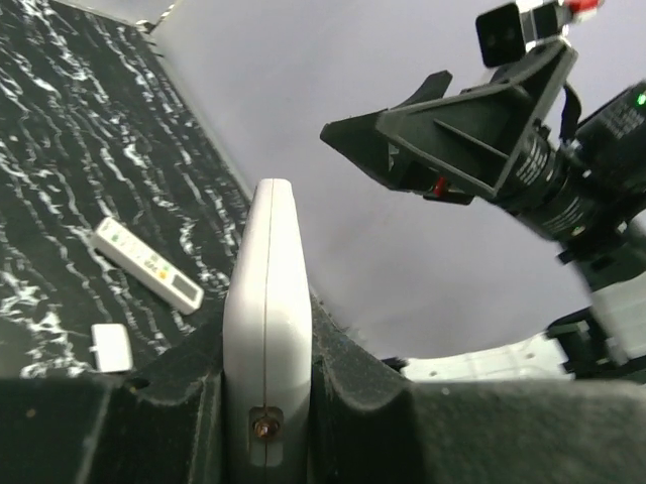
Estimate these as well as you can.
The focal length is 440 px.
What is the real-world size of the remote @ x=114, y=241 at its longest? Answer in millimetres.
Maybe 151mm.
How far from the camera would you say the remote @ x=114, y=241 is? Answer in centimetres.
48.6cm.
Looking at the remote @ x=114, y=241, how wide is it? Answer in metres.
Around 0.038m, I'd say.
